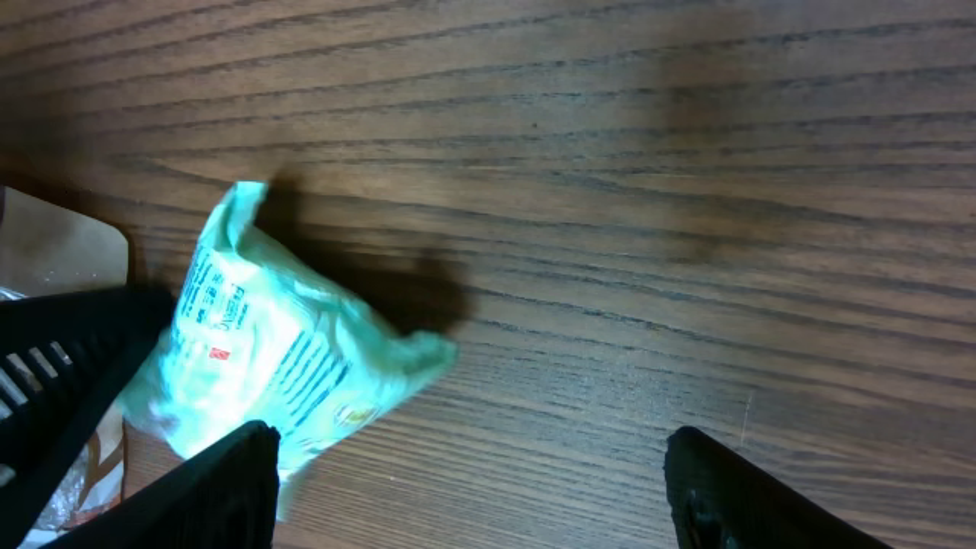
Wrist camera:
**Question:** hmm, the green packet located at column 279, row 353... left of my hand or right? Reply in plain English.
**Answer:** The green packet located at column 279, row 353 lies to the gripper's left.

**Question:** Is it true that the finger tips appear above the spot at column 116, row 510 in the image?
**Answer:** Yes.

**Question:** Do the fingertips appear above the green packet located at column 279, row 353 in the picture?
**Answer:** No.

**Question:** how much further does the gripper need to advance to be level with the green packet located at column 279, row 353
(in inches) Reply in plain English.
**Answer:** The approach-axis offset between the TCP and the green packet located at column 279, row 353 is 1.4 inches.

